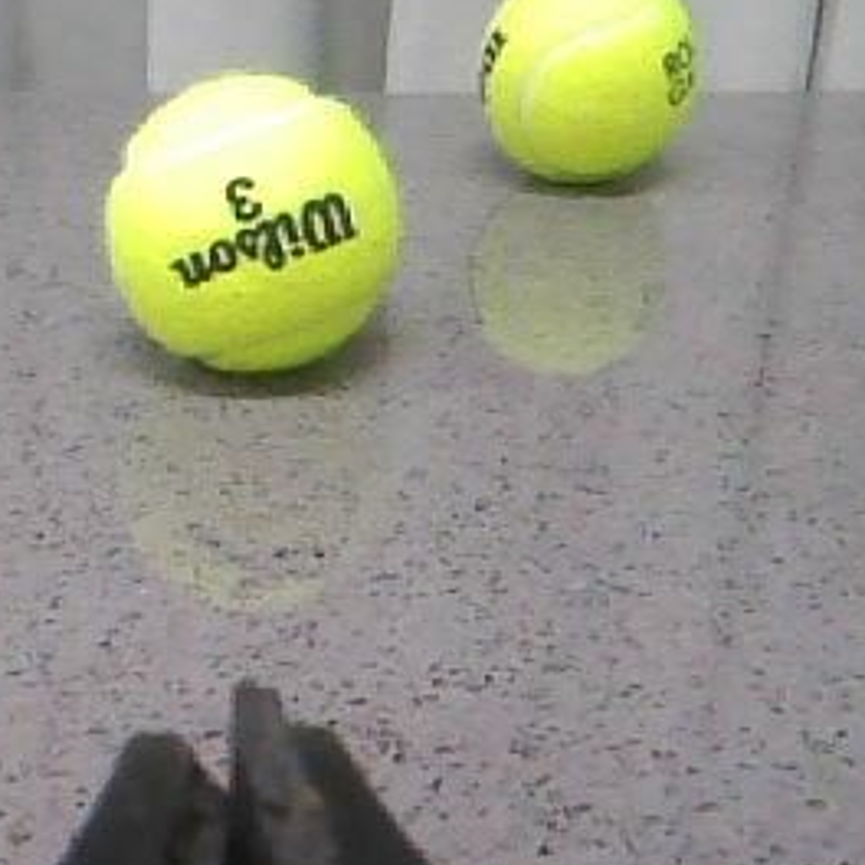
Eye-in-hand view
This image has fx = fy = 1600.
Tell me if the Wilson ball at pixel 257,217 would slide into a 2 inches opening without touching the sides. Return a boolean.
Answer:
false
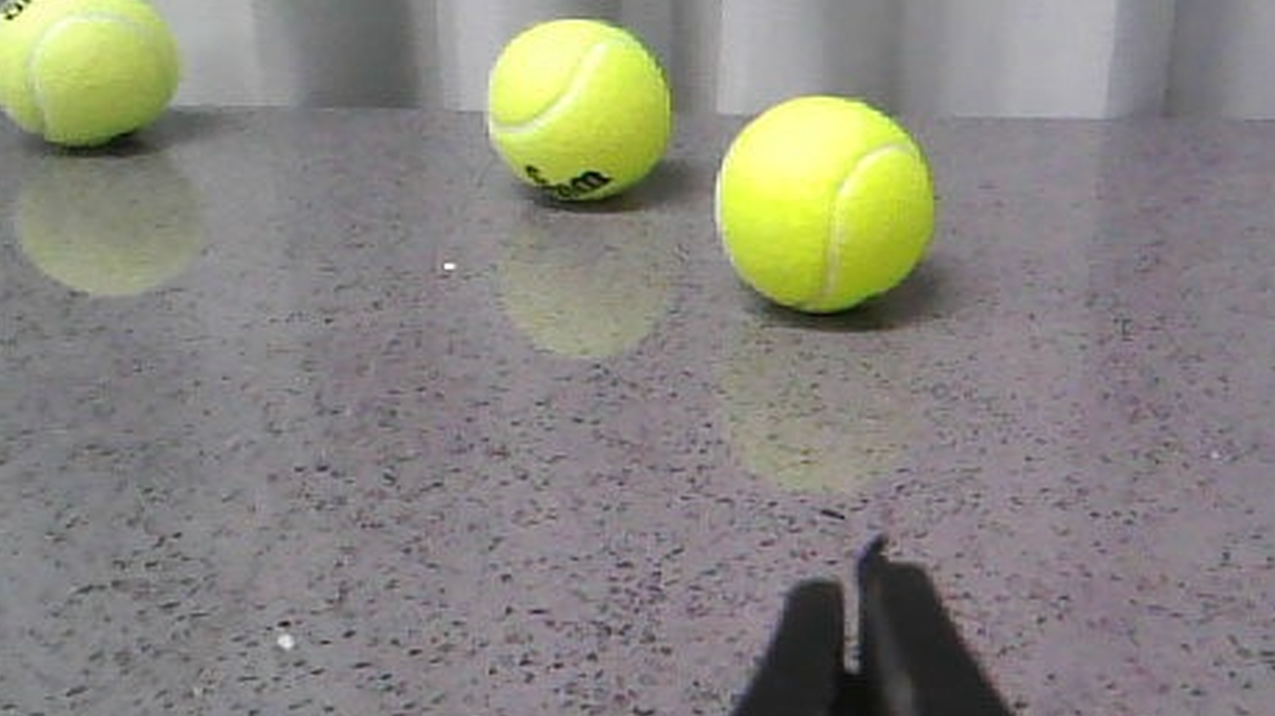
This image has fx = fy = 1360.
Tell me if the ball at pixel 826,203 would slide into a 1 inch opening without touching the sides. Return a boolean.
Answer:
false
